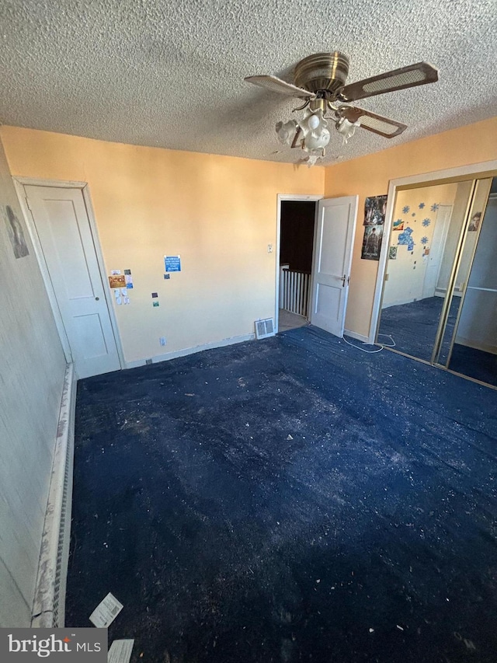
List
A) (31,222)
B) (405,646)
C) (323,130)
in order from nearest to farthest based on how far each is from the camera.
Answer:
(405,646)
(323,130)
(31,222)

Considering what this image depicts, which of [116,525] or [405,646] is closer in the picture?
[405,646]

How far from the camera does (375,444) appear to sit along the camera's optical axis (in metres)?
2.07

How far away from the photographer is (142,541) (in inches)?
58.1

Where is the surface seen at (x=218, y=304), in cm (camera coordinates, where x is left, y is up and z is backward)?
(43, 39, -377)

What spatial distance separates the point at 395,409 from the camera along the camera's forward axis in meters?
2.46

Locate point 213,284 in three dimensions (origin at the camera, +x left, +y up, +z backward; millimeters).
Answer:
(480, 647, -3650)

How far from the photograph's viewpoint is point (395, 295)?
5.20m

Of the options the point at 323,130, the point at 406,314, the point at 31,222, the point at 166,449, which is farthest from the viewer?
the point at 406,314

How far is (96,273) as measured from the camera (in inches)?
115

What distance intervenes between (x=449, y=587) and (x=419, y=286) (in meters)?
5.22

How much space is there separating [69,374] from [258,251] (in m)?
2.82

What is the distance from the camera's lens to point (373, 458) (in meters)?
1.96

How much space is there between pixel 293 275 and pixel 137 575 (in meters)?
4.89

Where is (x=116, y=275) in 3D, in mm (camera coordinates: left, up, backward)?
(1502, 638, -3002)

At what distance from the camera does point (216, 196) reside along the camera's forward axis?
3.34 metres

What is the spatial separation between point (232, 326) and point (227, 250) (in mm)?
1090

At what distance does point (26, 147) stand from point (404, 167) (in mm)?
3880

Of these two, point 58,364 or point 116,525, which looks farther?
point 58,364

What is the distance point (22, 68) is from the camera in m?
1.48

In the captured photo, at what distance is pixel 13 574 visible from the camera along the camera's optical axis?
39.9 inches

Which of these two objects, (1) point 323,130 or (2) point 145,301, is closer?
(1) point 323,130

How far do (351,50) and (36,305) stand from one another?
9.12 feet
